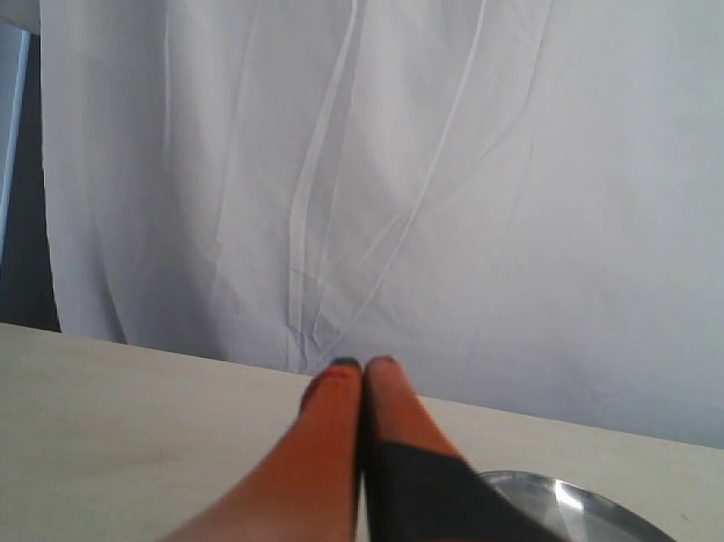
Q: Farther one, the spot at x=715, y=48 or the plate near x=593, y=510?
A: The spot at x=715, y=48
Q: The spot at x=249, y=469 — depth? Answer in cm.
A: About 50.9 cm
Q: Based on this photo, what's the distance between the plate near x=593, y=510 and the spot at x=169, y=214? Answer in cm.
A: About 59.5 cm
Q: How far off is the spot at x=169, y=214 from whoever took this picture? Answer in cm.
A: About 73.9 cm
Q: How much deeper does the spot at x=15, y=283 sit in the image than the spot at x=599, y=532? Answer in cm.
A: About 27.3 cm
